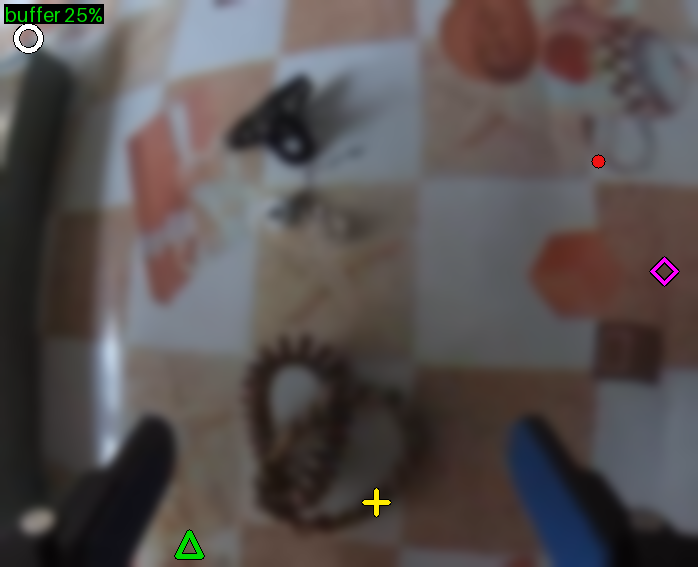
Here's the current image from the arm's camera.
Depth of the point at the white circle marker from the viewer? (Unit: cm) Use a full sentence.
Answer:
Measured from the camera, the point at the white circle marker is 28.1 centimeters away.
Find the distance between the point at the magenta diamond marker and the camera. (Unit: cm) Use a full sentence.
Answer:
The z-distance from the camera to the point at the magenta diamond marker is 14.2 centimeters.
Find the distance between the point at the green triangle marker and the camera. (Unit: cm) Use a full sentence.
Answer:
In this image, the depth of the point at the green triangle marker is roughly 17.4 centimeters.
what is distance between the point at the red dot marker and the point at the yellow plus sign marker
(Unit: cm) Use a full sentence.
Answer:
The vector from the point at the red dot marker to the point at the yellow plus sign marker has a length of 14.7 centimeters.
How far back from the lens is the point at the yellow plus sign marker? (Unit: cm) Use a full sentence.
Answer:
Seen from the camera, the point at the yellow plus sign marker lies at a depth of 15.5 centimeters.
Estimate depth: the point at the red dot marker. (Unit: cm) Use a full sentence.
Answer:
The z-distance from the camera to the point at the red dot marker is 15.5 centimeters.
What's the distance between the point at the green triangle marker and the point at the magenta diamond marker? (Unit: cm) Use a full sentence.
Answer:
The 3D distance between the point at the green triangle marker and the point at the magenta diamond marker comes to 21.6 centimeters.
